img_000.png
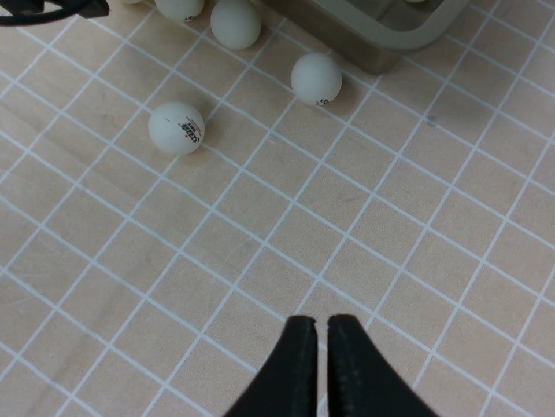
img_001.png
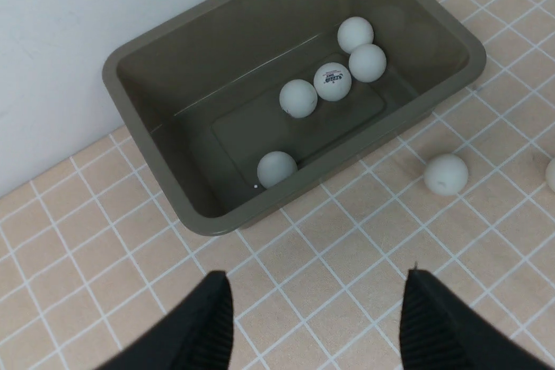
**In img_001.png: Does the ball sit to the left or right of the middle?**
right

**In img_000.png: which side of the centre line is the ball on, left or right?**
left

